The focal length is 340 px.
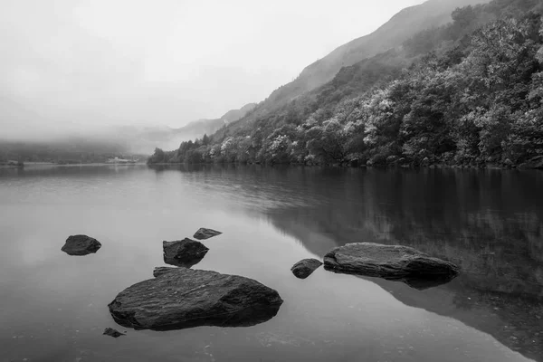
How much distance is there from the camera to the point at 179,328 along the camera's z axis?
9578mm

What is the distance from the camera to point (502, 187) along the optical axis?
3728 centimetres

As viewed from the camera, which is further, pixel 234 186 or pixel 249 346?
pixel 234 186

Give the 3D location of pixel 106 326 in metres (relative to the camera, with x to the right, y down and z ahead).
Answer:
(-4.73, 4.16, 9.78)

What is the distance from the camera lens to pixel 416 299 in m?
11.1

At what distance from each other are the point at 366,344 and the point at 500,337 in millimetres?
3421

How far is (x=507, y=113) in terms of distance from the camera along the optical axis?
6050cm

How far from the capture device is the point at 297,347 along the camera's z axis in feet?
27.7

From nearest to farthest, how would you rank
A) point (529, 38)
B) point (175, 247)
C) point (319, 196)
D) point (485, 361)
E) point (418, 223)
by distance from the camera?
point (485, 361), point (175, 247), point (418, 223), point (319, 196), point (529, 38)

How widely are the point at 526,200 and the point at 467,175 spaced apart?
95.6 ft

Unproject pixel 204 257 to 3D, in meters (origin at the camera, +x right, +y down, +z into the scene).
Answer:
(-3.28, 3.72, 16.61)

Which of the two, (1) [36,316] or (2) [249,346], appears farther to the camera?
(1) [36,316]

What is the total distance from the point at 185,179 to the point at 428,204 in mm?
55574

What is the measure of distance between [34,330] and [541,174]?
60433 mm

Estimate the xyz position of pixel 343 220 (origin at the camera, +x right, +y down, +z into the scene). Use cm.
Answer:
(505, 277, 2402)

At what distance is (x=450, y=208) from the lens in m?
26.8

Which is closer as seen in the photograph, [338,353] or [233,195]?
[338,353]

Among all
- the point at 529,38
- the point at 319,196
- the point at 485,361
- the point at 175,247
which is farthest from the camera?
the point at 529,38

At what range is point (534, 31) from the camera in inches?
2758

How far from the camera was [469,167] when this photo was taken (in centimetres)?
7262

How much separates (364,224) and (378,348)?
14.4 metres

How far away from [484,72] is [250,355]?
3195 inches

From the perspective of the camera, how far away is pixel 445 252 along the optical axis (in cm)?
1584
